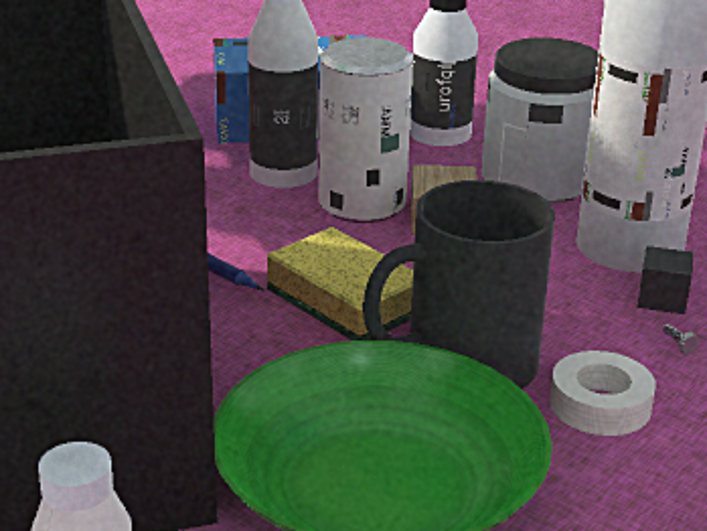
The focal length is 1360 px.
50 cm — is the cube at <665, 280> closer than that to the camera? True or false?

False

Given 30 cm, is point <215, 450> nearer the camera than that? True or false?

False

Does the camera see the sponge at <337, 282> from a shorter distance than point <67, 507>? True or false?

False

